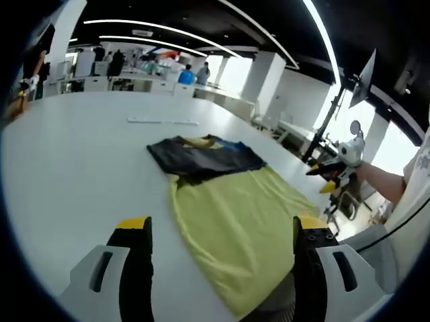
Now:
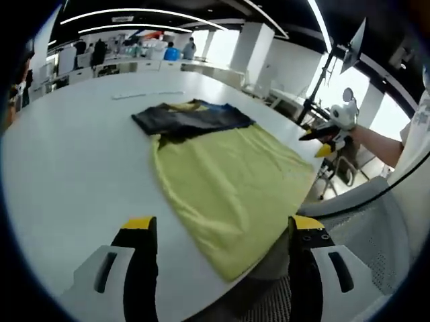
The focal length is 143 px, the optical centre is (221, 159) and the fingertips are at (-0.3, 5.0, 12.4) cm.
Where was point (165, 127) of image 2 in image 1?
[183, 168]
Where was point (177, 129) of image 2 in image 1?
[195, 172]
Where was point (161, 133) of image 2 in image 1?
[179, 174]
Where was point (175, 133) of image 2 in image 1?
[192, 175]
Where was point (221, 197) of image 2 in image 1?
[235, 243]
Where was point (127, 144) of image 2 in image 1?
[143, 179]
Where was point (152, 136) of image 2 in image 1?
[170, 176]
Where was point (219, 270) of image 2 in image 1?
[231, 309]
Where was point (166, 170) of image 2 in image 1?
[184, 214]
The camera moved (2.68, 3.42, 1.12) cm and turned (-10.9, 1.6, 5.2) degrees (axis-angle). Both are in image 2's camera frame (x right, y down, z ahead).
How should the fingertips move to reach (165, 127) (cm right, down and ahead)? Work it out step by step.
Same point in image 1: (183, 168)
Lens distortion: too large to triangulate
Depth by eye: about 26.3 cm
Right of the camera: about -11.0 cm
Down from the camera: about -6.2 cm
From the fingertips = (right, down, depth) - fingertips = (-11.0, -6.2, 26.3) - (-0.3, 5.0, 12.4) = (-10.7, -11.2, 13.9) cm
Would closing now pinch that exact spot? no
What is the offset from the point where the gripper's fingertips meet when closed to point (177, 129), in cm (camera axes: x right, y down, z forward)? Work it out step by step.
Same point in image 1: (195, 172)
Lens distortion: too large to triangulate
Depth by eye: about 26.5 cm
Right of the camera: about -8.5 cm
Down from the camera: about -5.7 cm
From the fingertips = (right, down, depth) - fingertips = (-8.5, -5.7, 26.5) - (-0.3, 5.0, 12.4) = (-8.2, -10.7, 14.1) cm
Would closing now pinch that exact spot? no
